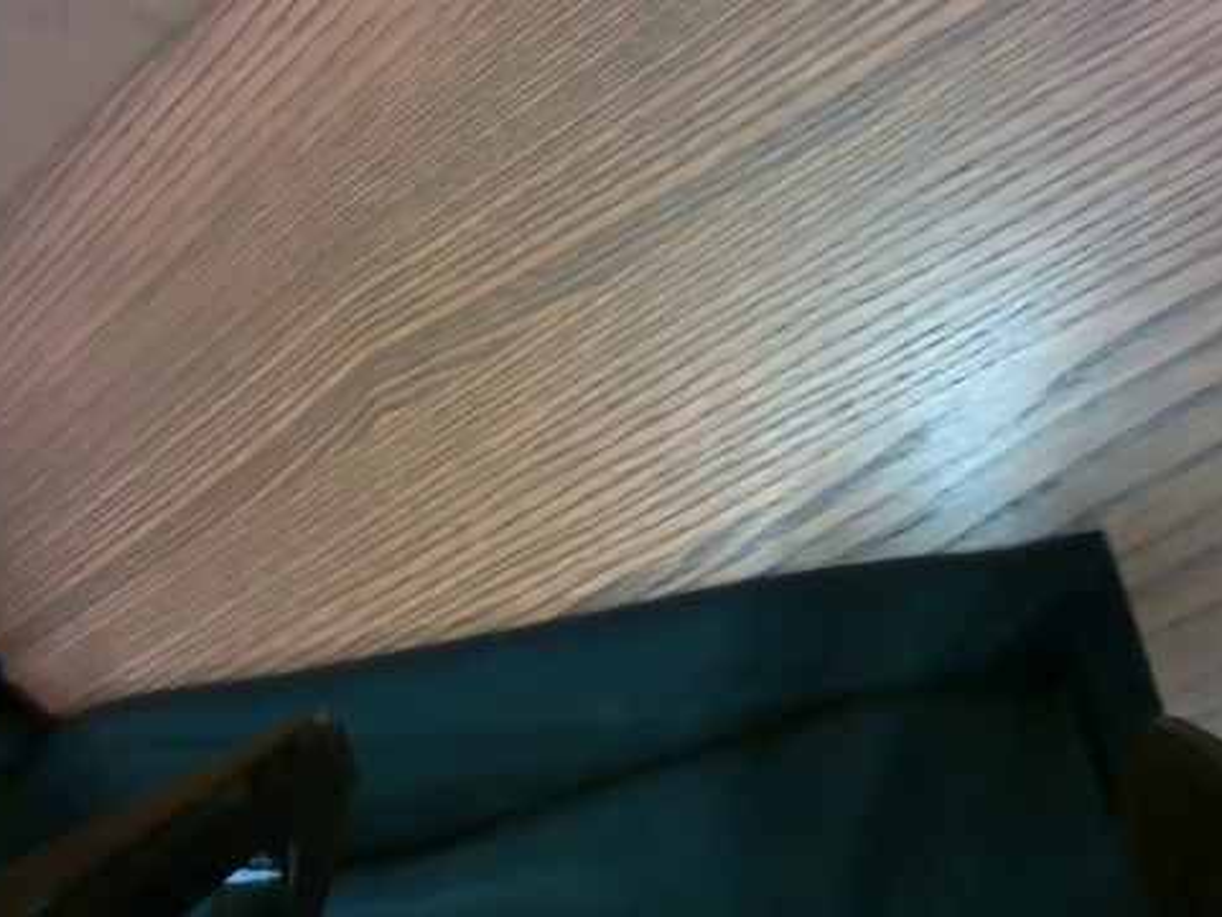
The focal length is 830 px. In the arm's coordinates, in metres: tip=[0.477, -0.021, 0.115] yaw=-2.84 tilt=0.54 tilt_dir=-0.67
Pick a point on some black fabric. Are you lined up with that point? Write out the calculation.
Black fabric: at (810, 742)
Going straight down, the gripper lands at: (889, 600)
Gap right in the picture ≈ -0.020 m
Gap up in the picture ≈ -0.038 m
Picture right, in the arm's axes = (cos(yaw), sin(yaw)) = (cos(-2.84), sin(-2.84)) = (-0.955, -0.297)
Picture up, in the arm's axes = (-sin(yaw), cos(yaw)) = (0.297, -0.955)
Move = gap right × picture right + gap up × picture up = -0.020 × (-0.955, -0.297) + (-0.038) × (0.297, -0.955) = (0.008, 0.042) m
Goal = tip + move = (0.477, -0.021) + (0.008, 0.042) = (0.485, 0.021) m
Distance to move = √(0.008² + 0.042²) = 0.043 m
Lined up (within 0.02 m)? 0.043 ≥ 0.02, so no
